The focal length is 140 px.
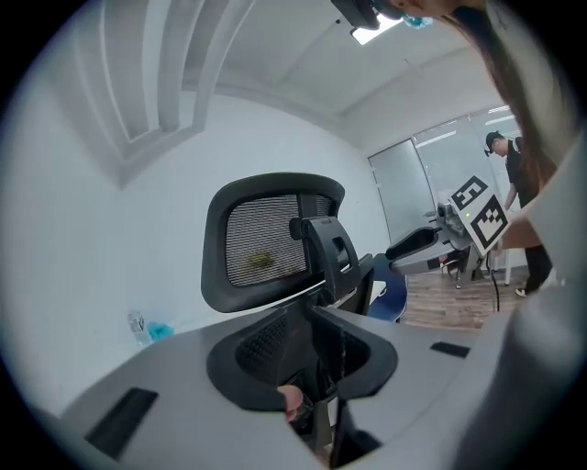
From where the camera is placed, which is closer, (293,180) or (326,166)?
(293,180)

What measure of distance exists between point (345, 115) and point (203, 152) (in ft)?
7.29

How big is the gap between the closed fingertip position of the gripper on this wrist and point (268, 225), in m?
0.12

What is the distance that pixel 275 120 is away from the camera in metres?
1.12

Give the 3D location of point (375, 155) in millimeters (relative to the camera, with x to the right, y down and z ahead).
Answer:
(1544, -1546, 2199)

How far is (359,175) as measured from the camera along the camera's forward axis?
6.379ft

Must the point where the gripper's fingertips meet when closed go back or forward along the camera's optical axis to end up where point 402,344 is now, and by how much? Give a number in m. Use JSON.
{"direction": "back", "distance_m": 0.063}

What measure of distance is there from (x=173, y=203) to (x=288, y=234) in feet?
2.56

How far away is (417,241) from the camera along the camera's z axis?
197 millimetres

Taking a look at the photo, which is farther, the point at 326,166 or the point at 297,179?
the point at 326,166

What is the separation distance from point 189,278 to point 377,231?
93.63 inches

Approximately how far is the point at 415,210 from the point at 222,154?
9.135 ft

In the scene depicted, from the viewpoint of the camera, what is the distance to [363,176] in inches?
80.75

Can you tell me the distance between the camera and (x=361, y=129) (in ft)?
6.11

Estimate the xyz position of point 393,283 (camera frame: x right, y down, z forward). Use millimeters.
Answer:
(696, 331, 832)

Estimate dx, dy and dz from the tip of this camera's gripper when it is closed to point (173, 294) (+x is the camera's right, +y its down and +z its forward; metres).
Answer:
(-0.633, 0.246, 0.441)

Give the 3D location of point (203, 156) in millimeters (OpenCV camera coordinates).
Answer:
(-584, -512, 718)

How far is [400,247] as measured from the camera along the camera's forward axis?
0.717 ft

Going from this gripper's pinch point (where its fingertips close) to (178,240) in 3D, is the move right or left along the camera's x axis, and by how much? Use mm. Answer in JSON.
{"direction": "left", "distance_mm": 622}

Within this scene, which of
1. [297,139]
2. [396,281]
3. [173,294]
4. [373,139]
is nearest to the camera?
[173,294]

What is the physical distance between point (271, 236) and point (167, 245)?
72.6cm

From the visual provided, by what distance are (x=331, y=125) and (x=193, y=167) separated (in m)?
2.06

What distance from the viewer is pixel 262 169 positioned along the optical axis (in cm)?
98.1

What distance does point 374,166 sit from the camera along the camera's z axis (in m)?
2.28

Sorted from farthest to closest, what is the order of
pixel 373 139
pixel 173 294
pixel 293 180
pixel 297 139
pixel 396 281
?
pixel 373 139
pixel 297 139
pixel 396 281
pixel 173 294
pixel 293 180

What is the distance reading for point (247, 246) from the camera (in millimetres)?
185

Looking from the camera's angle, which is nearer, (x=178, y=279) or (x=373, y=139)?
(x=178, y=279)
